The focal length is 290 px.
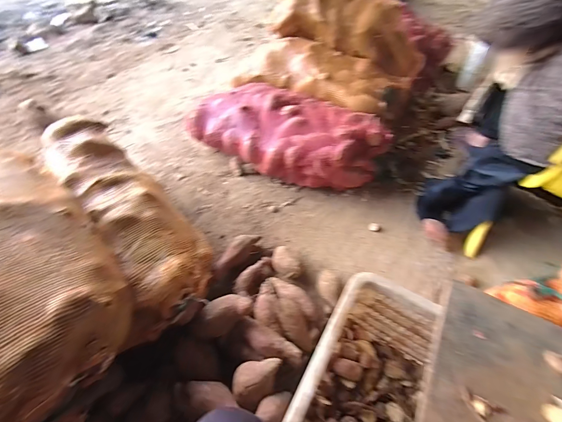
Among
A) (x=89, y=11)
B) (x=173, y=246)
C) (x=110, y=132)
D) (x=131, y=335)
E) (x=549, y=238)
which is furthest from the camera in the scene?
(x=89, y=11)

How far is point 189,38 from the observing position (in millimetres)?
1744

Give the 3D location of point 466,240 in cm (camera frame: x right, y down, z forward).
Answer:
(56.7, 8.9, 89.2)

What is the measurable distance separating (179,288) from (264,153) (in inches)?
20.27

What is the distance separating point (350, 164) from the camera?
0.90 m

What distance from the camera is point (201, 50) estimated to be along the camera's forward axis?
1.65m

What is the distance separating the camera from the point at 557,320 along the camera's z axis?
50.2cm

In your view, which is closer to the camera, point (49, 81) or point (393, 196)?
point (393, 196)

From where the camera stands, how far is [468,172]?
89.7cm

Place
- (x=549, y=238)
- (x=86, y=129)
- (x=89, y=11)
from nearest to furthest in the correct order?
(x=86, y=129)
(x=549, y=238)
(x=89, y=11)

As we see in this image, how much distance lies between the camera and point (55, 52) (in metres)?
1.57

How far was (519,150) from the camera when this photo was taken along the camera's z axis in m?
0.70

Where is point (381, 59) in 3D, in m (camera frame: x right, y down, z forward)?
(0.410, -0.621, 1.174)

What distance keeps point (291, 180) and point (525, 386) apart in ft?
2.37

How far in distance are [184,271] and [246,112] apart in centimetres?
58.5

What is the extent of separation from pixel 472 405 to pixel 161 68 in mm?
1772

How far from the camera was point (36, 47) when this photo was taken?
62.31 inches

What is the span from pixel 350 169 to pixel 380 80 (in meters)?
0.42

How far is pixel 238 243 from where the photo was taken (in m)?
0.81

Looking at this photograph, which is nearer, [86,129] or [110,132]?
[86,129]

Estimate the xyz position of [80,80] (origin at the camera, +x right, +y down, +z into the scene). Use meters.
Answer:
(-1.013, -0.661, 1.412)

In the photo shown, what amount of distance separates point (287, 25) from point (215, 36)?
2.618 ft

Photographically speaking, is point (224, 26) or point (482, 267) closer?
point (482, 267)
